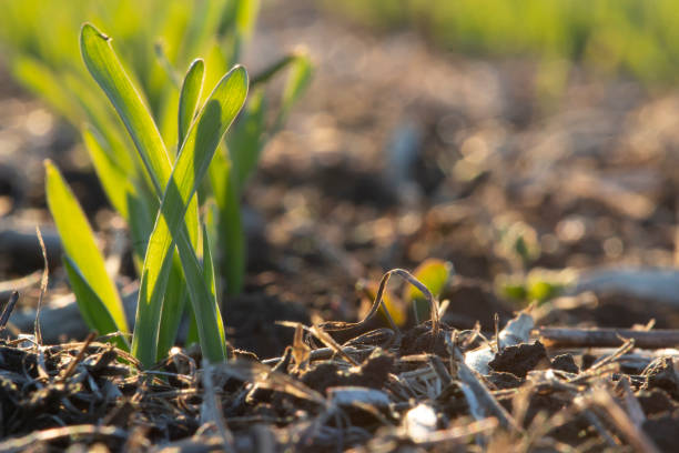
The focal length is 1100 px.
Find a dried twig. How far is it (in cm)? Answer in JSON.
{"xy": [41, 287], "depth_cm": 25.2}
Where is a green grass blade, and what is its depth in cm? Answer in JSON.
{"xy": [174, 222], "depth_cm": 23.9}
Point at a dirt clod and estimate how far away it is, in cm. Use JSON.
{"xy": [519, 359], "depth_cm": 25.4}
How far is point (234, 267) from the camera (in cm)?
34.6
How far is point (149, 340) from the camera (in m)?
0.254
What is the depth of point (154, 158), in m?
0.245
